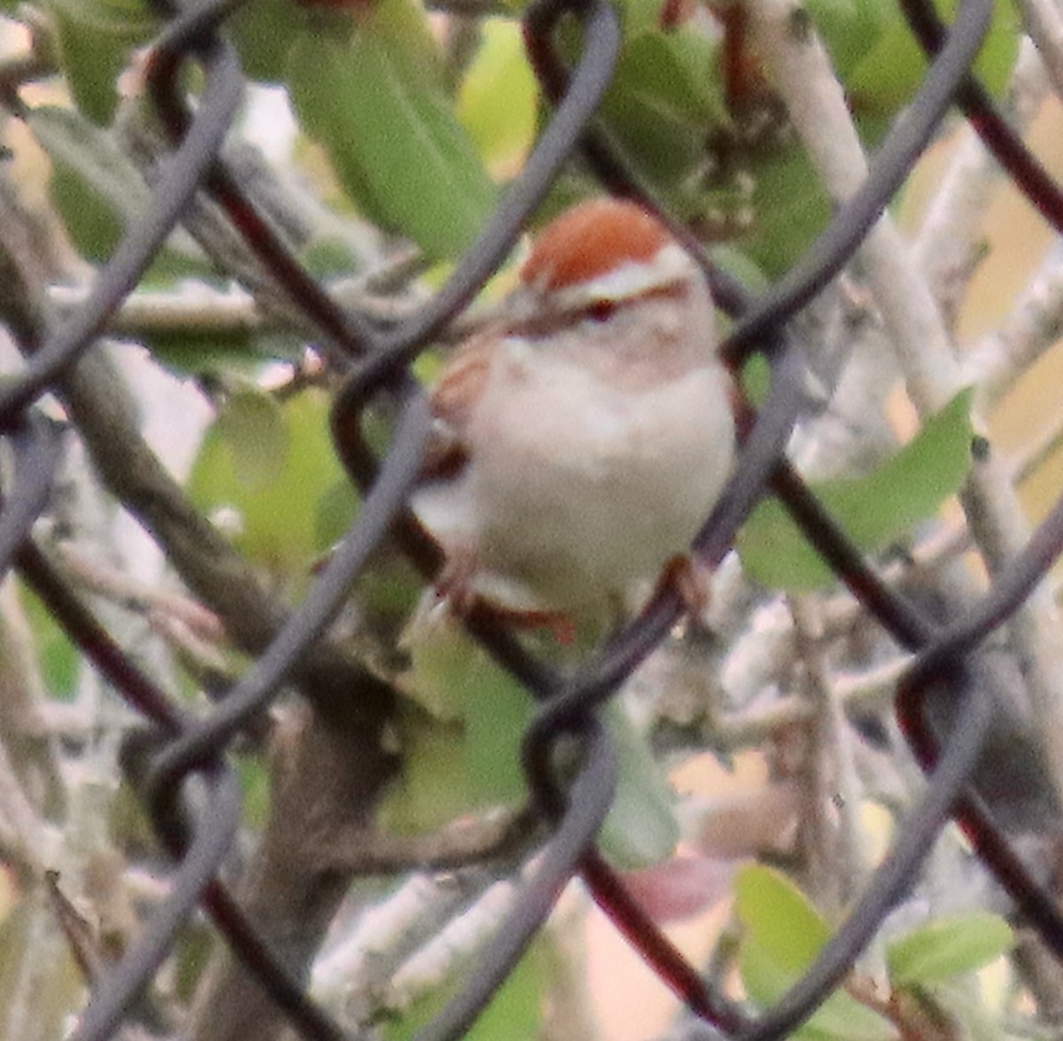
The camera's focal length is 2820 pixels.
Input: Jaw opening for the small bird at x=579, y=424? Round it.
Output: Best guess: 5 centimeters.
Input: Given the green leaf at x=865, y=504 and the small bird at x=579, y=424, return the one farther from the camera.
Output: The farther one is the small bird.
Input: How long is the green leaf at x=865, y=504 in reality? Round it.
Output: Roughly 4 centimeters at its longest.
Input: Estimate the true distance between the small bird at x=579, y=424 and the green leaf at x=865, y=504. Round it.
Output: My estimate is 8 centimeters.
